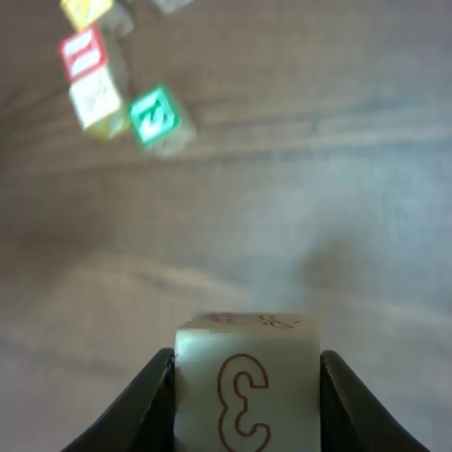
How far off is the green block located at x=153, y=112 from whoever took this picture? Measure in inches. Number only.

9.8

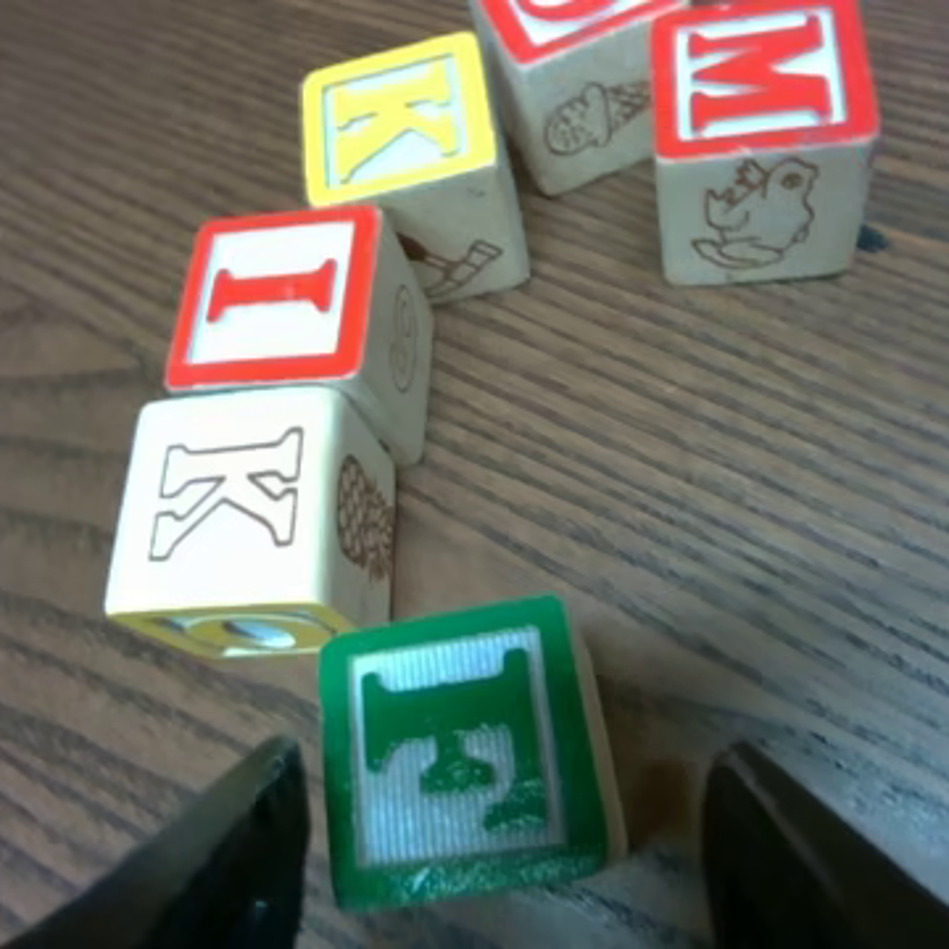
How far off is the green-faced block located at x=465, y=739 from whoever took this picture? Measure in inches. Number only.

3.6

